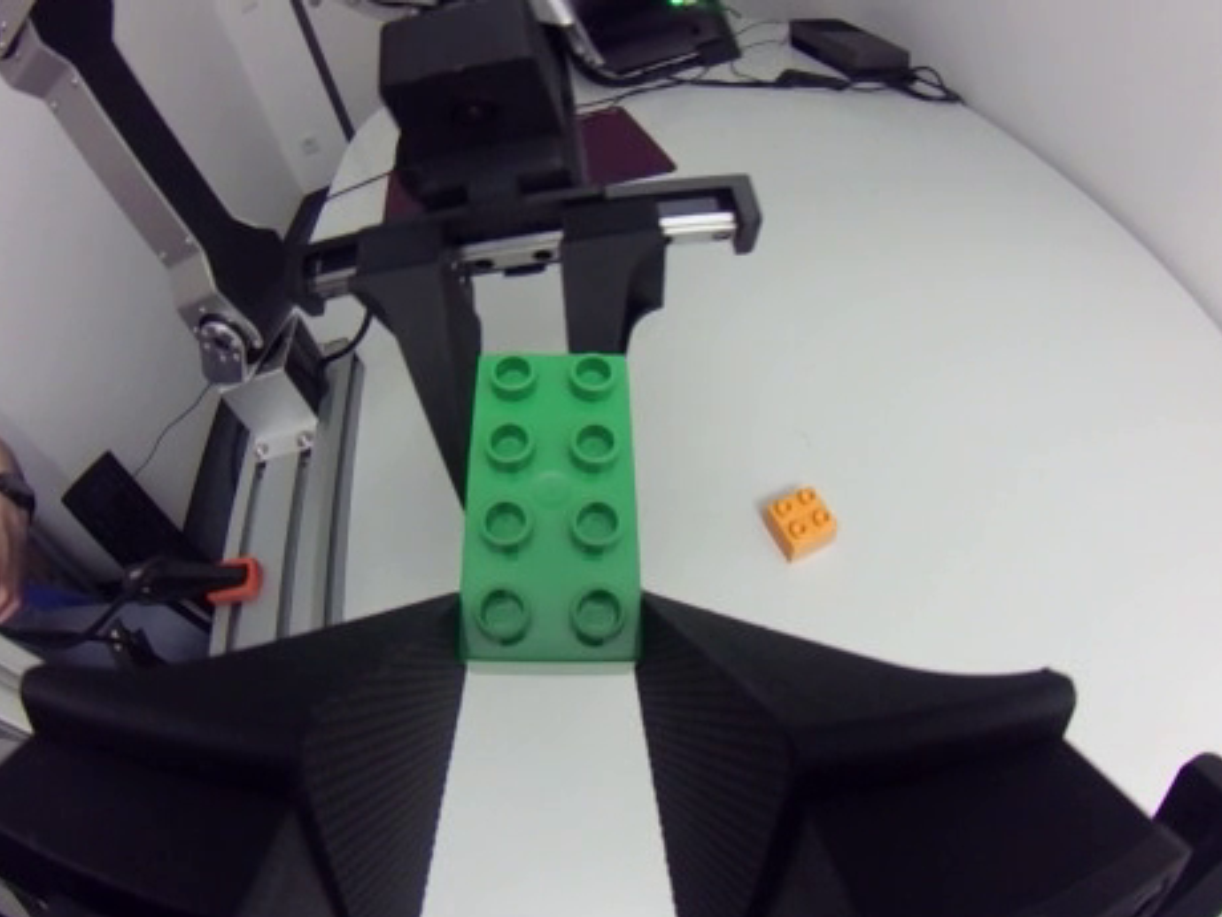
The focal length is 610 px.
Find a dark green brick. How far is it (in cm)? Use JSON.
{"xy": [553, 506], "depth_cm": 11.3}
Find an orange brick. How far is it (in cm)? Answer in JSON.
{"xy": [800, 522], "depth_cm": 31.5}
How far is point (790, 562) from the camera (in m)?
0.323
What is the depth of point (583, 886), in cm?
23.8
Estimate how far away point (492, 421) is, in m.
0.120
